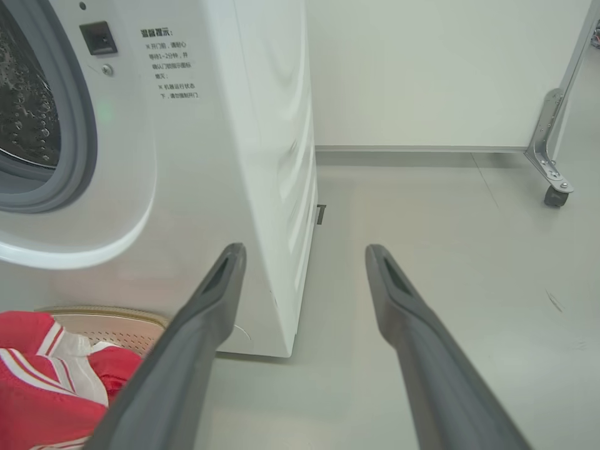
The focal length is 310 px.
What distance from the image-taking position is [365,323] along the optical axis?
0.552 m

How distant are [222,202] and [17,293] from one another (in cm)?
43.0

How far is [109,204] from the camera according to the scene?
332 millimetres

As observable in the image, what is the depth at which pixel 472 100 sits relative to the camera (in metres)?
0.803

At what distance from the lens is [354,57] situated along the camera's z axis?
787 millimetres

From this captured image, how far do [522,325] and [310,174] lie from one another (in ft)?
1.652

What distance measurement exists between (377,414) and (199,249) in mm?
350

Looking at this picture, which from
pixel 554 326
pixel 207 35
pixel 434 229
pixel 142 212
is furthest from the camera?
pixel 434 229

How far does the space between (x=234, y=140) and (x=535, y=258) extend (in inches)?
27.02

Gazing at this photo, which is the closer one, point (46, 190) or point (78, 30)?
point (78, 30)

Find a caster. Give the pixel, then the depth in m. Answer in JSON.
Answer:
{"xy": [553, 194], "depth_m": 0.747}

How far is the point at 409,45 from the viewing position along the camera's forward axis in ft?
2.464

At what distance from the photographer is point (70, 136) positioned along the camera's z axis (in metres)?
0.282

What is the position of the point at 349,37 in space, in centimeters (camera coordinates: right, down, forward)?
(11.6, -45.1, 76.0)

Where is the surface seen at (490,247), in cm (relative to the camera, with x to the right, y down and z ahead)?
(42.2, 5.0, 67.6)

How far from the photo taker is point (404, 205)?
2.710 feet

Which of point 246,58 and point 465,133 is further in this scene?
point 465,133

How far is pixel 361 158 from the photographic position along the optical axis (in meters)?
1.066
